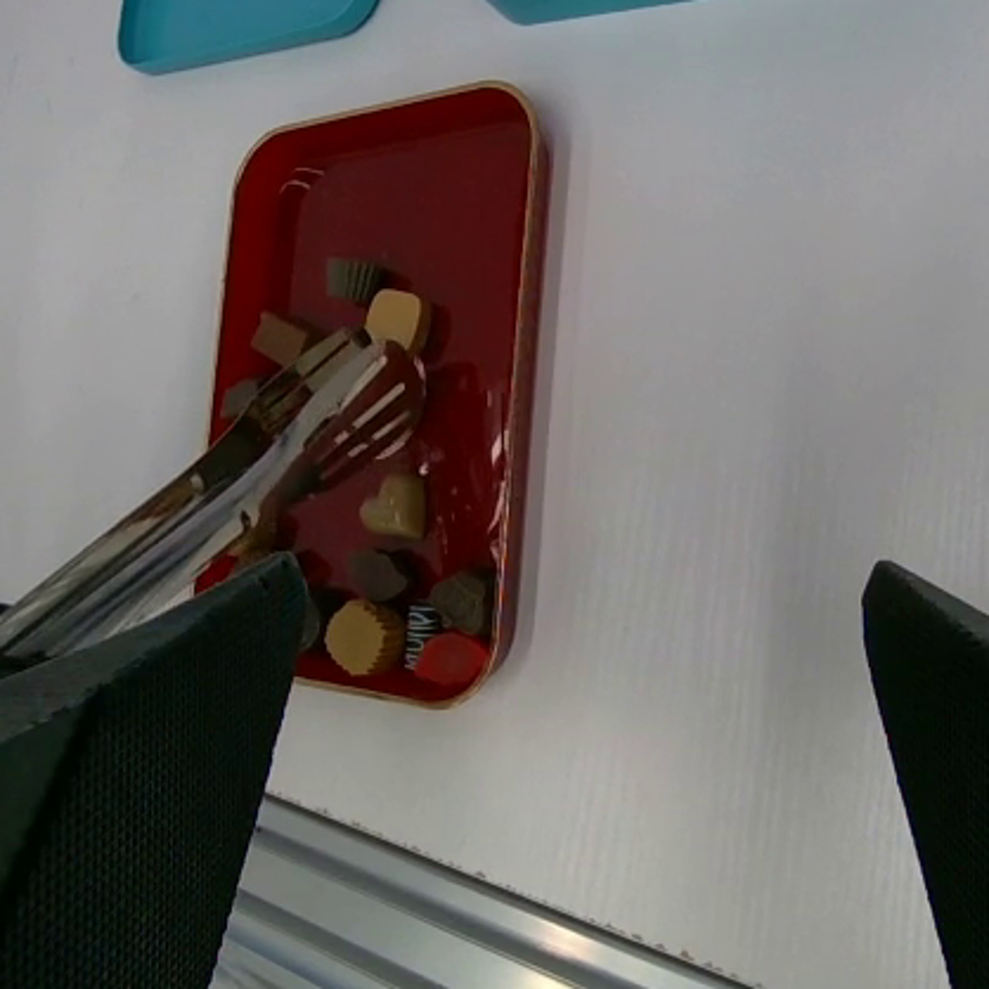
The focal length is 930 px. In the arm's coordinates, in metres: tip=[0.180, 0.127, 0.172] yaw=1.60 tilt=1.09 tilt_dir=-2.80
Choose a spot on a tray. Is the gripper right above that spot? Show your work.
Tray: pixel (429, 185)
Going straight down, the gripper lands at: (851, 587)
Error right in the picture ≈ -0.171 m
Error up in the picture ≈ 0.167 m
Picture right, in the arm's axes = (cos(yaw), sin(yaw)) = (cos(1.60), sin(1.60)) = (-0.029, 1.000)
Picture up, in the arm's axes = (-sin(yaw), cos(yaw)) = (-1.000, -0.029)
Move = error right × picture right + error up × picture up = -0.171 × (-0.029, 1.000) + 0.167 × (-1.000, -0.029) = (-0.162, -0.176) m
Target = tip + move = (0.180, 0.127) + (-0.162, -0.176) = (0.018, -0.049) m
Distance to move = √((-0.162)² + (-0.176)²) = 0.239 m
Lined up (within 0.02 m)? 0.239 ≥ 0.02, so no
